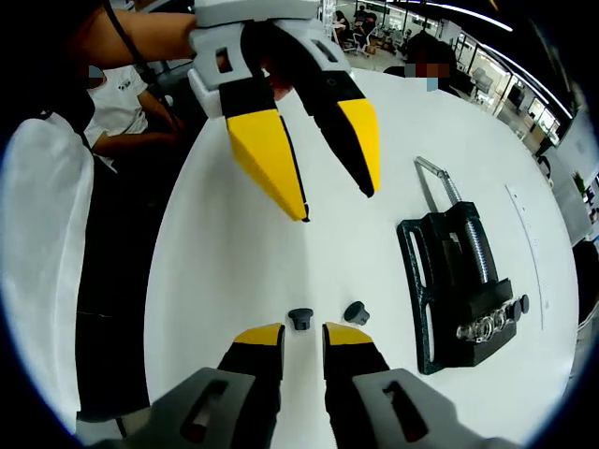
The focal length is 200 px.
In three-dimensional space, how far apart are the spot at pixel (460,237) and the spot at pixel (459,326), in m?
Close to 0.086 m.
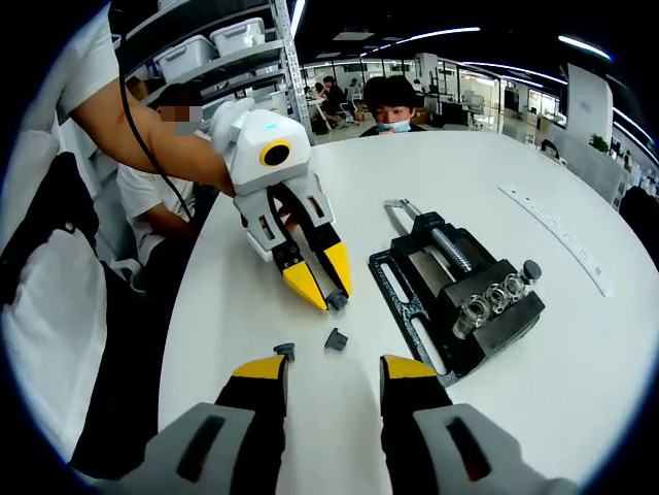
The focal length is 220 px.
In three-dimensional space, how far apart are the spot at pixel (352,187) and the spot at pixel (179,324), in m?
Close to 0.341 m.
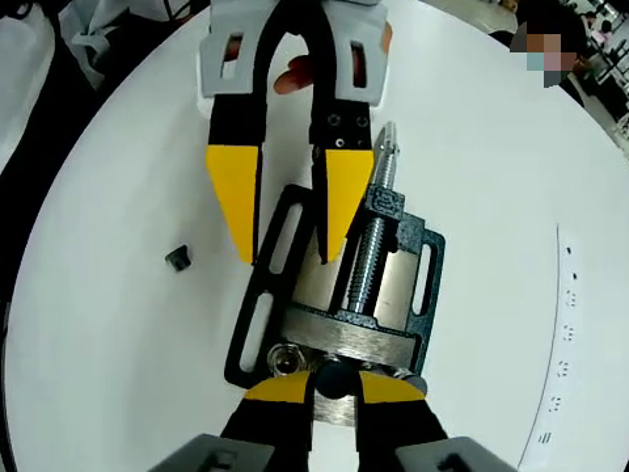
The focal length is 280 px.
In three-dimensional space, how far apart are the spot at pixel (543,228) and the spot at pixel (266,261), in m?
Close to 0.302 m.
